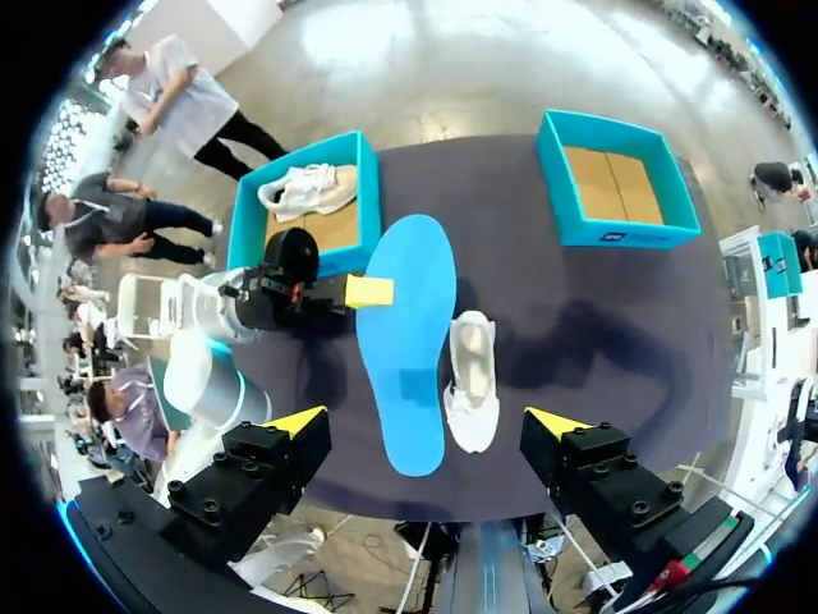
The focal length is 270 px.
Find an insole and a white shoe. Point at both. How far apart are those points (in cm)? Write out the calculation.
Insole: at (401, 335), depth ≈ 23.0 cm
White shoe: at (469, 399), depth ≈ 45.1 cm
Gap in the image plane ≈ 16.2 cm
Depth gap = 45.1 − 23.0 = 22.1 cm
Distance = √(gap in the image plane² + depth gap²) = √(16.2² + 22.1²) = 27.4 cm
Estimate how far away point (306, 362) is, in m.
0.62
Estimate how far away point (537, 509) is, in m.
0.50
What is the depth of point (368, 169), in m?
0.54
